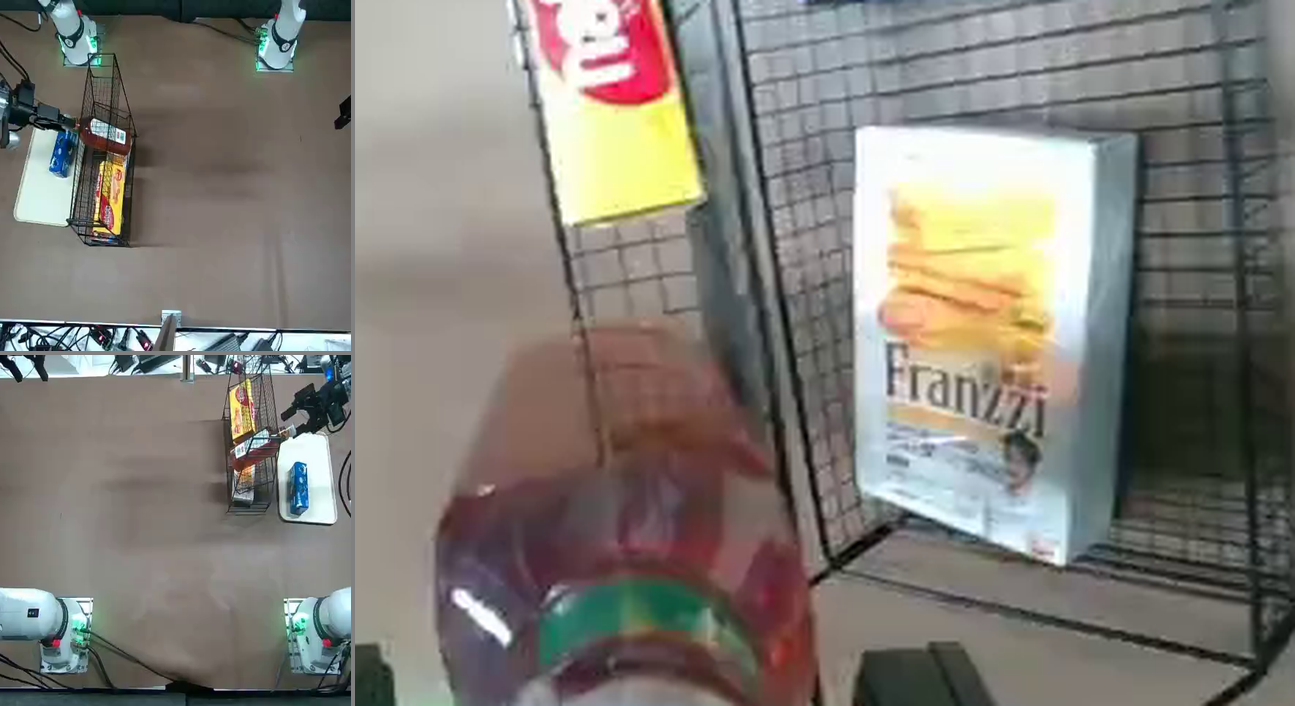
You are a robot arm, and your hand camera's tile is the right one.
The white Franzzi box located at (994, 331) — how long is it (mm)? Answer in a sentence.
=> Lengthwise, the white Franzzi box located at (994, 331) comes in at around 157 mm.
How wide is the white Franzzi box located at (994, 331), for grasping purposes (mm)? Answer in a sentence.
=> The width across the white Franzzi box located at (994, 331) works out to 102 mm.
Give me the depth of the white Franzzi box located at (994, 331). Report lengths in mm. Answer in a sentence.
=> The distance between the lens and the white Franzzi box located at (994, 331) is 393 mm.
